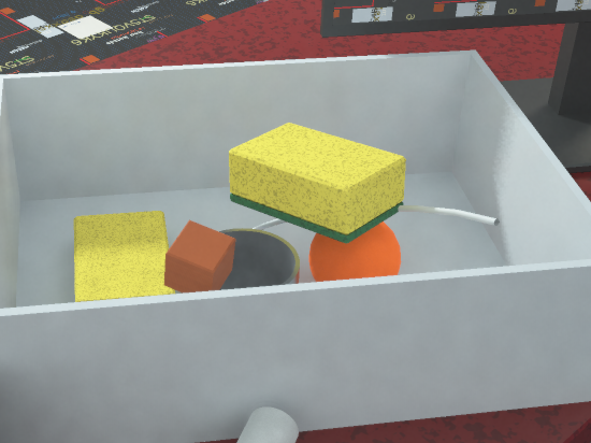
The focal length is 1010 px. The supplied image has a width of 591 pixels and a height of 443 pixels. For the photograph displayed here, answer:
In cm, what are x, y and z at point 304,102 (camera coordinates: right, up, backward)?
(0.8, 10.1, -86.3)

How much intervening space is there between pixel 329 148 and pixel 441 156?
0.225m

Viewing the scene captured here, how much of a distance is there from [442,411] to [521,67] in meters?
0.552

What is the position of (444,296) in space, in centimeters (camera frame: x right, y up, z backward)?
(9.1, -4.6, -62.0)

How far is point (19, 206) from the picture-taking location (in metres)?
0.854

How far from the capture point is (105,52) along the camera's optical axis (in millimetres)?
2490

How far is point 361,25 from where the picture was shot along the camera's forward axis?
2.959ft

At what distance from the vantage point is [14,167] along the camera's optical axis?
32.81 inches

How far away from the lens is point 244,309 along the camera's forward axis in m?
0.596

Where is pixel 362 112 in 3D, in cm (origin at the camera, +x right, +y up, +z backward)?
(5.8, 9.4, -88.0)

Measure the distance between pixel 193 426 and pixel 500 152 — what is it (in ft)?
1.122

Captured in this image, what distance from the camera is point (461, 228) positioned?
860 millimetres

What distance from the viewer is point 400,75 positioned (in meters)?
0.866

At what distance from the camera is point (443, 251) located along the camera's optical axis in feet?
2.733

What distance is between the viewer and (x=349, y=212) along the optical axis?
26.55 inches
